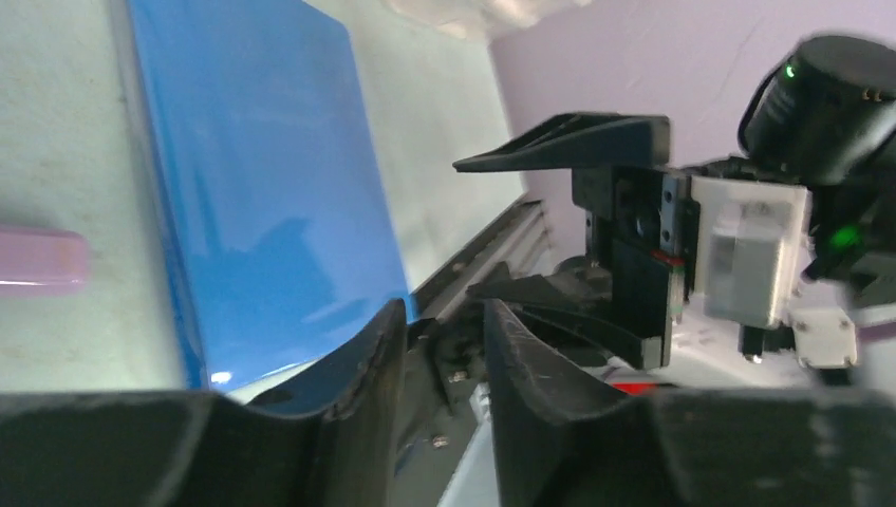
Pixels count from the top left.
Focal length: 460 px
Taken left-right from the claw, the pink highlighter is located 13 cm left.
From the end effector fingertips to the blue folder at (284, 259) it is 14 cm.
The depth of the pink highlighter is 15 cm.
